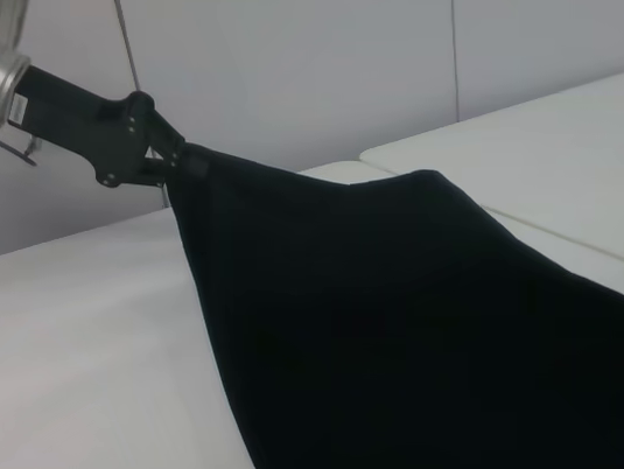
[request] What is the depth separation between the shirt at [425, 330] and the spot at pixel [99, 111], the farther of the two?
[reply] 4.3 inches
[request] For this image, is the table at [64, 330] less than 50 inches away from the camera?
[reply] yes
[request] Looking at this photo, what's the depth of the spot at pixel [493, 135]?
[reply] 32.0 inches
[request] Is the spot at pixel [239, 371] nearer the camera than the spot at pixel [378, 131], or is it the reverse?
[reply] the spot at pixel [239, 371]
